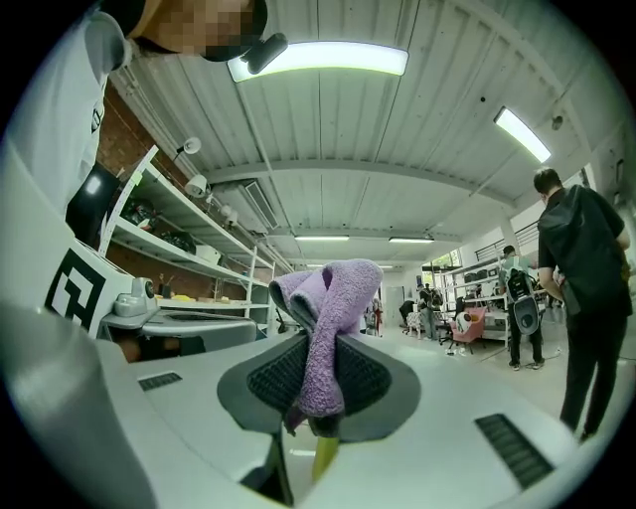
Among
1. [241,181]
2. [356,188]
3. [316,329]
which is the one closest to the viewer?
[316,329]

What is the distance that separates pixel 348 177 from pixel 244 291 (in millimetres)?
3352

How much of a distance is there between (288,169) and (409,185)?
6.561 feet

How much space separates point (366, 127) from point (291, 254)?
4439mm

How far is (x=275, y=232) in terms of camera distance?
376.0 cm

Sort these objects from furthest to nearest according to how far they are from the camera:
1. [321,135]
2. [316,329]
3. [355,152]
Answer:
[355,152] > [321,135] > [316,329]

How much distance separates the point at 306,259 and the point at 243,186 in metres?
3.781

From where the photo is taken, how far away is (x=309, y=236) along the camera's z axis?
3.560 metres

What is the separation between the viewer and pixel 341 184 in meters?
2.362

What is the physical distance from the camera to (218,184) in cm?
206.5

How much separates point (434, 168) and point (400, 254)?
12.466ft

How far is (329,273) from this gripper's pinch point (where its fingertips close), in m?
0.042

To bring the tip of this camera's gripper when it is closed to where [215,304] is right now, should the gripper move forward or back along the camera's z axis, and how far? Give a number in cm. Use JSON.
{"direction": "forward", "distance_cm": 138.9}

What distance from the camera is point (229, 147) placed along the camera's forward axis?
64.33 inches

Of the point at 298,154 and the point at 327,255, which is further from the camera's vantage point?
the point at 327,255

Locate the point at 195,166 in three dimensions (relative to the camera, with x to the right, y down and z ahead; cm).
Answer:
(-208.5, -147.4, 179.1)

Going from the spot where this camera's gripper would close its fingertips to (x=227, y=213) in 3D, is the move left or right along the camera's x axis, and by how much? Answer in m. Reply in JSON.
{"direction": "left", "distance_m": 1.323}

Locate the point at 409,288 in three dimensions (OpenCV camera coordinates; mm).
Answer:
(3275, 1226, 4999)

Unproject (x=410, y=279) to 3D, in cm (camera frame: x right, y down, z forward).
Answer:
(333.7, 90.0, 505.6)

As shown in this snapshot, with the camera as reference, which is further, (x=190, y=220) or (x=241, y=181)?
(x=241, y=181)

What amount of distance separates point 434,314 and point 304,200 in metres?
4.418

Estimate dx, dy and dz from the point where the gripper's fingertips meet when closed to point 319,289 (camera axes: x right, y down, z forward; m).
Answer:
(0.005, -0.028, 0.000)

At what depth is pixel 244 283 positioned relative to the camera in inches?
100.95

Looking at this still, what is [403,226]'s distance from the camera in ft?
11.507

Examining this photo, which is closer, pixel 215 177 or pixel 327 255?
pixel 215 177

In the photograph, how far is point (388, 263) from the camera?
529.7cm

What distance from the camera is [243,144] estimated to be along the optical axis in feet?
5.357
